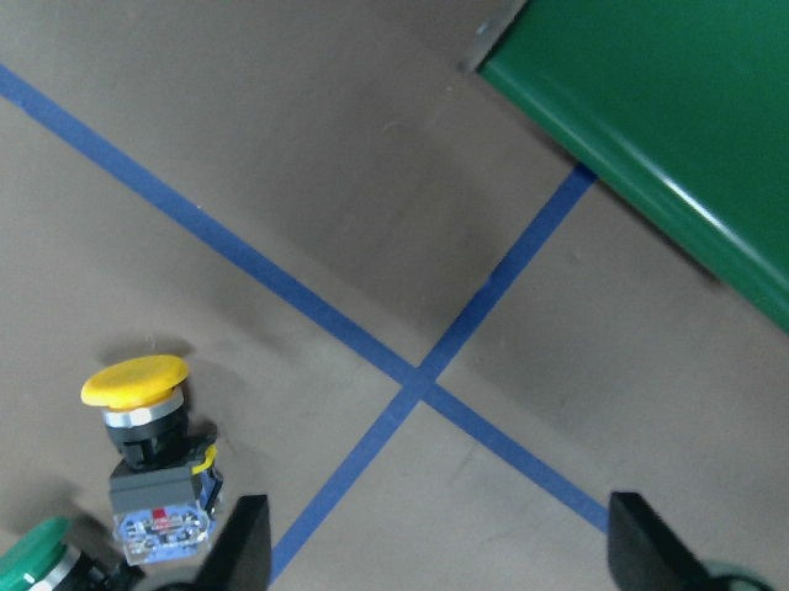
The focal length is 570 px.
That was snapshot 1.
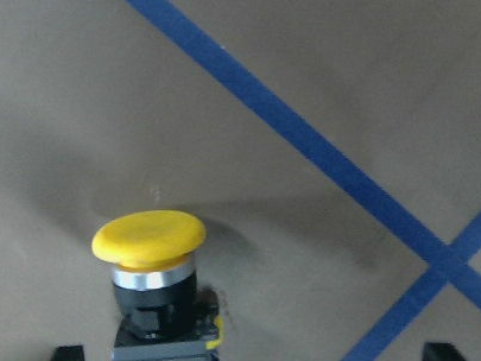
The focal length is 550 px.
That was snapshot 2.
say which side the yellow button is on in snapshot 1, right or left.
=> left
